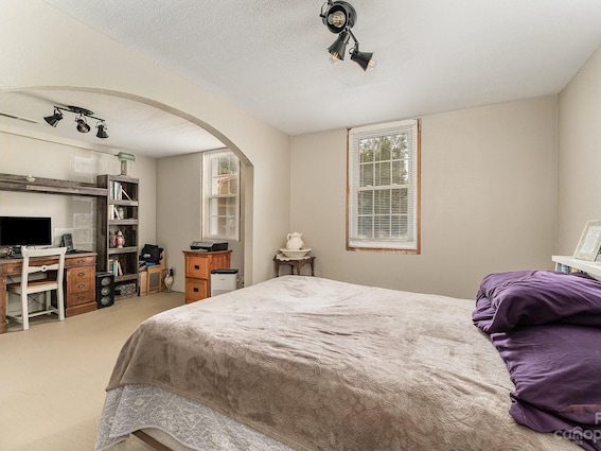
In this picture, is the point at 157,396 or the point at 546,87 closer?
the point at 157,396

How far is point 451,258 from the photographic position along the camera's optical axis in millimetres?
3172

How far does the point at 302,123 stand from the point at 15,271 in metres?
4.05

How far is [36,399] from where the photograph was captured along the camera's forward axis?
7.17 feet

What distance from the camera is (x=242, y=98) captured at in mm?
3007

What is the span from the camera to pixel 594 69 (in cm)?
203

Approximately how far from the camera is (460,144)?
123 inches

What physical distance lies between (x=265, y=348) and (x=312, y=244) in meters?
2.86

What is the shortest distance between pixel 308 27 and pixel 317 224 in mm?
2535

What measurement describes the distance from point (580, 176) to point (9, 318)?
6640 mm

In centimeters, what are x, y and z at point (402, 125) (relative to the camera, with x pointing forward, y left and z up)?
(346, -130, 127)

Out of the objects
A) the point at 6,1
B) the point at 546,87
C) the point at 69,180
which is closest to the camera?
the point at 6,1

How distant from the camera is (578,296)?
952mm

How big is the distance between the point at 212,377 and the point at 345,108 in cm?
296

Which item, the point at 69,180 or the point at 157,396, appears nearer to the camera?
the point at 157,396

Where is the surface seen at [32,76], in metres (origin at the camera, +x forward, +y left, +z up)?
(1.69, 1.56, 0.87)

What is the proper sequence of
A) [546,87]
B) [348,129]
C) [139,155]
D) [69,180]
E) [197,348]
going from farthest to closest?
[139,155] > [69,180] > [348,129] > [546,87] > [197,348]

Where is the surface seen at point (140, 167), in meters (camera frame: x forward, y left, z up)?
(5.53, 3.09, 1.13)

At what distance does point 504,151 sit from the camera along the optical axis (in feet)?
9.55

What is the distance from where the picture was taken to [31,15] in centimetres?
170

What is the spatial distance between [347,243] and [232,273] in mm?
1700

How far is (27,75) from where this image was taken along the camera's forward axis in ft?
5.48

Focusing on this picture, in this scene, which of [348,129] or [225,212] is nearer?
[348,129]
